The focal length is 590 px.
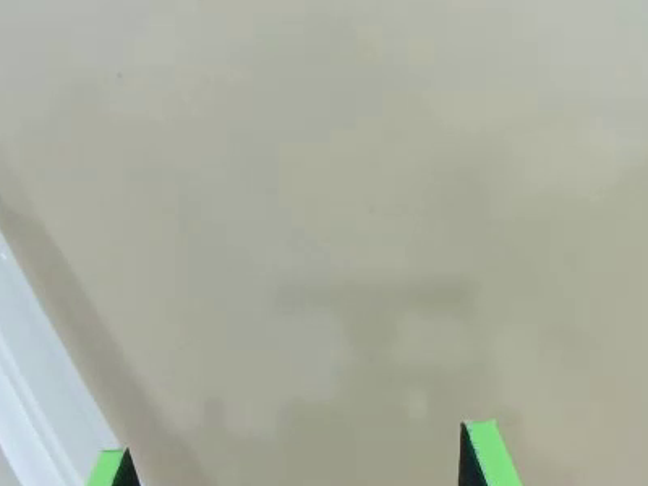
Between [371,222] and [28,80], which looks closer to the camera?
[371,222]

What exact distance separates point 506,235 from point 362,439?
108 mm

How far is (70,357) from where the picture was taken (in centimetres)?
25.5

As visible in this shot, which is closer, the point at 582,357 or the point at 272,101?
the point at 582,357

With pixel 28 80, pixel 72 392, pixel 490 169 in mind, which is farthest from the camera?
pixel 28 80

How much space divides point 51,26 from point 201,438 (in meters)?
0.236

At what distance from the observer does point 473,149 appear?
25.8 centimetres

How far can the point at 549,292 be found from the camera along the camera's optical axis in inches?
9.60

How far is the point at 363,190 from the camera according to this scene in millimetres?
258

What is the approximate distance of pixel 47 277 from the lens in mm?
264

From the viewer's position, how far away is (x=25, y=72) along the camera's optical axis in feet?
0.939

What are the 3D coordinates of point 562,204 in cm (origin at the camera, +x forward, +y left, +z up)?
(25.0, -10.8, 1.8)

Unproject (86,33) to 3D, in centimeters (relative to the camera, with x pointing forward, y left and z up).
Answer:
(28.6, 12.6, 11.6)

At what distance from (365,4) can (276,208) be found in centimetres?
11.2

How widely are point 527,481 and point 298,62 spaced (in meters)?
0.218

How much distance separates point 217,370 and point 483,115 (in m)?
0.166

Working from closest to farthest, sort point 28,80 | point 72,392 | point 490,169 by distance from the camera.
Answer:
point 72,392
point 490,169
point 28,80

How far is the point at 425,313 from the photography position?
0.247 metres

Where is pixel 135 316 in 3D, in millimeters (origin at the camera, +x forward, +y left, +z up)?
(257, 86, -33)

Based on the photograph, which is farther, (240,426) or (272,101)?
(272,101)

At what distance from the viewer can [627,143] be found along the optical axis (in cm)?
25.2

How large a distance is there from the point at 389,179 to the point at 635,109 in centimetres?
12.9

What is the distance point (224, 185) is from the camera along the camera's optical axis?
0.866 feet
